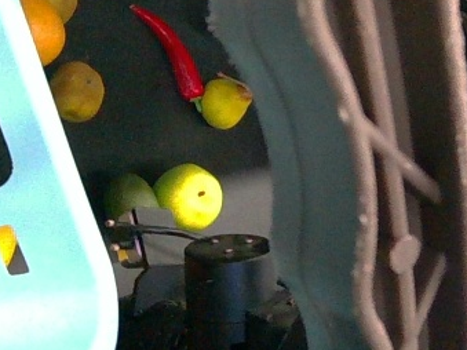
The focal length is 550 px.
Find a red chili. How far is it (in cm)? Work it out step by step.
Pixel: (178, 62)
Edges: (148, 10), (198, 96)
Size in the image = √((198 − 148)² + (96 − 10)²) = 99 px
Actual size ≈ 13.4 cm
Depth = focal length × actual size ÷ size in the image = 550 × 13.4 ÷ 99 = 74.4 cm
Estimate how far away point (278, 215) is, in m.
0.067
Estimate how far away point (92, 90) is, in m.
0.570
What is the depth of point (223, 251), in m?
0.339
